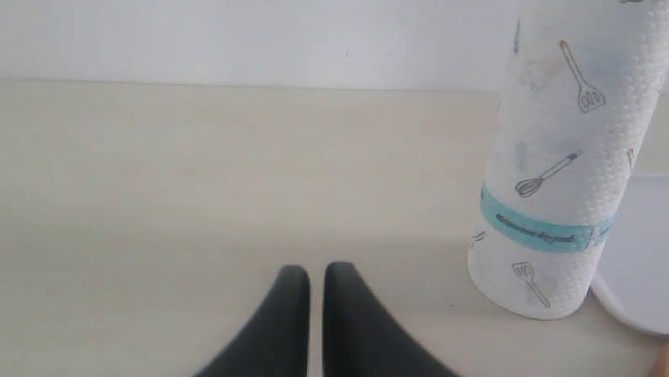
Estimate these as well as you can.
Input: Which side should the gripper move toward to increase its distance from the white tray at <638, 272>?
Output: left
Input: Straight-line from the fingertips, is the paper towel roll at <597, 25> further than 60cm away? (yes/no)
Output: no
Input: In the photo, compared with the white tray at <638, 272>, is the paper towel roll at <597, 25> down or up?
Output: up
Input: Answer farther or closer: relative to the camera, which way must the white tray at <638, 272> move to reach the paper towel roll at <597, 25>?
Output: closer
